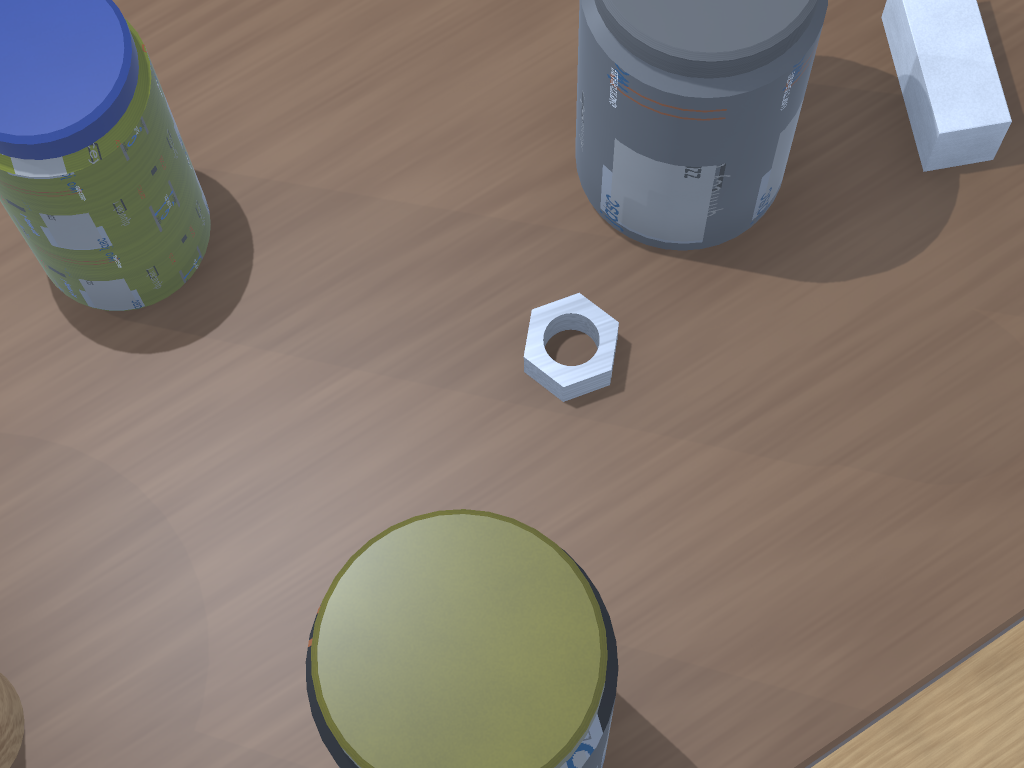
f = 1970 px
Check: the surface at column 664, row 83 nearer than 380 mm to camera? Yes or no?
=> no
Check: the block at column 947, row 80 nearer than 550 mm to camera? Yes or no?
=> no
Check: the jar at column 462, row 651 nearer than 900 mm to camera? Yes or no?
=> yes
Check: the nut at column 570, row 319 nearer than 2000 mm to camera? Yes or no?
=> yes
Check: the surface at column 940, row 746 nearer than 2000 mm to camera? Yes or no?
=> yes
Check: the surface at column 971, row 69 nearer than 1000 mm to camera? Yes or no?
=> yes
